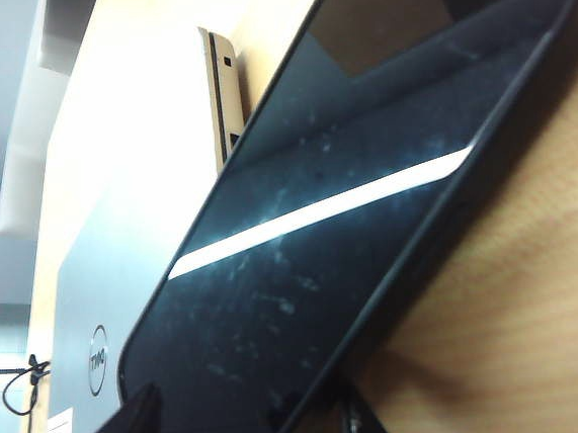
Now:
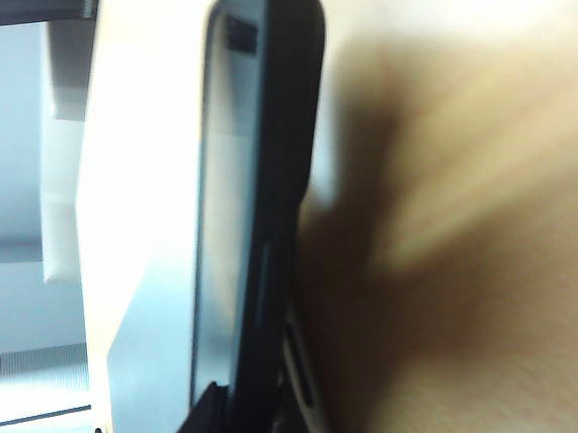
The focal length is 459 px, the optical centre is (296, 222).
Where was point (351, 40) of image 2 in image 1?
out of view
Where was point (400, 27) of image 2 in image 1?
out of view
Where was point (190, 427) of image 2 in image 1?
on the gripper
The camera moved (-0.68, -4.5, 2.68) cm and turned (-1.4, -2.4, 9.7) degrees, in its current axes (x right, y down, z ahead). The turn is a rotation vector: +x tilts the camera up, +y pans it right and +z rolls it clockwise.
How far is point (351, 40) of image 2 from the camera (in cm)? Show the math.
Match in image 1: out of view, so can't triangulate
Estimated depth ≈ 12.2 cm
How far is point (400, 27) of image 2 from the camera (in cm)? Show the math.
Match in image 1: out of view, so can't triangulate
Estimated depth ≈ 10.7 cm
